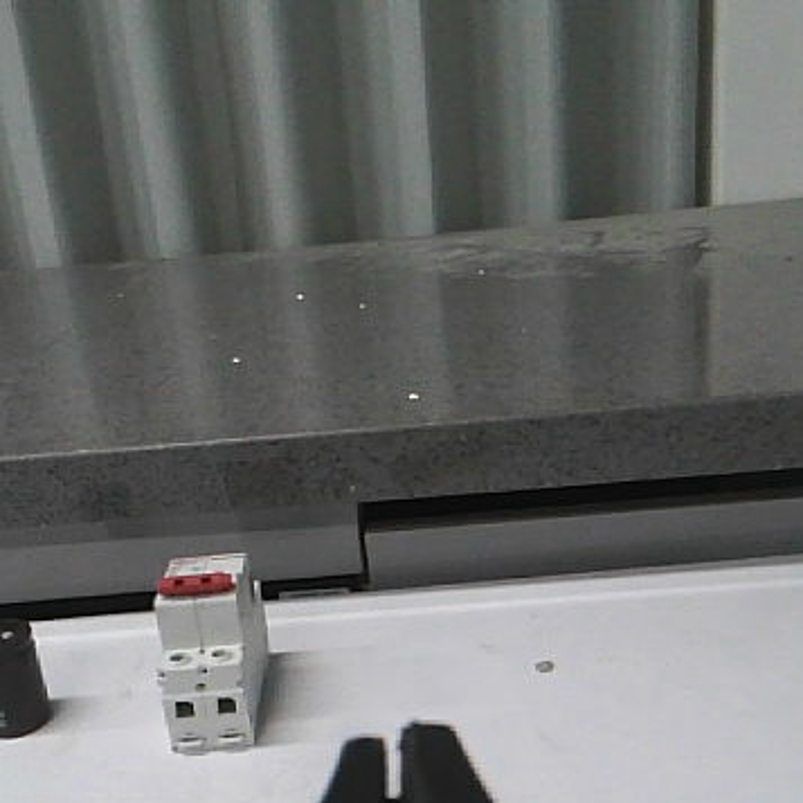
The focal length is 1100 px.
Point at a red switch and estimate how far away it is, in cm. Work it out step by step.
Pixel: (212, 657)
Edge pixels: (210, 556), (216, 748)
Size in the image = sqrt((216 - 210)**2 + (748 - 556)**2) = 192 px
Physical size ~ 8.2 cm
Distance = focal length * physical size / size in the image = 1100 * 8.2 / 192 = 47.0 cm
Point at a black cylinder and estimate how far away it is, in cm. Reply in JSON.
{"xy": [5, 678], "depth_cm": 48.8}
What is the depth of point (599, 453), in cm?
55.6
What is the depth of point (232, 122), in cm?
105.9
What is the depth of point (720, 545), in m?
0.594
